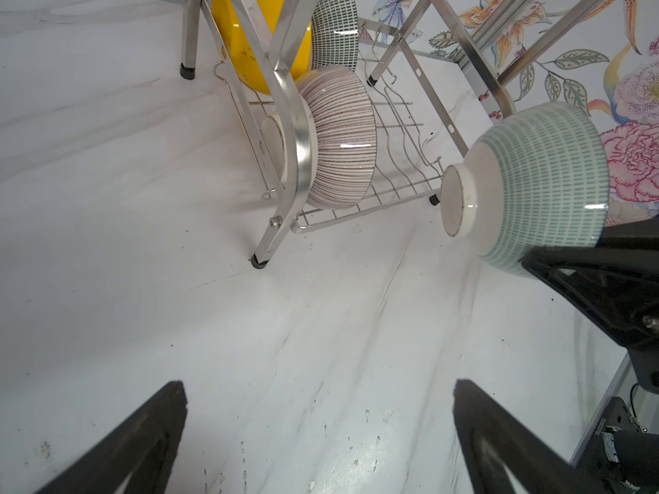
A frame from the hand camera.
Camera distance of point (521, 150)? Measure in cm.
16.8 cm from the camera.
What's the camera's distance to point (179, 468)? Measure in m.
Roughly 0.199 m.
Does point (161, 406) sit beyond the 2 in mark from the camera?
Yes
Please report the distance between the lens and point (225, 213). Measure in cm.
28.1 cm or so.
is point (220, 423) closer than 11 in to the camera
Yes
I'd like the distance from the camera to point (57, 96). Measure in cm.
Approximately 24.3 cm.
